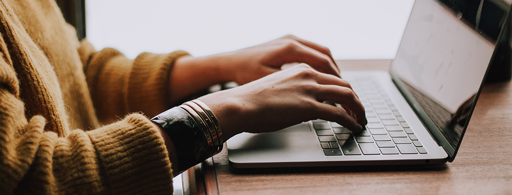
Would you mind estimating how wide the bracelet at column 192, row 132 is?
A. 23.2 centimeters
B. 5.6 centimeters
C. 14.4 centimeters
D. 9.0 centimeters

B.

What's the distance between the laptop keyboard at column 376, row 129 and the bracelet at column 192, row 132?
A. 9.6 centimeters
B. 20.4 centimeters
C. 92.9 centimeters
D. 43.6 centimeters

B.

When you look at this picture and think about how far things are from the camera, which would you say is nearer, the gold bangle at column 212, row 120 or the laptop keyboard?
A. the laptop keyboard
B. the gold bangle

B.

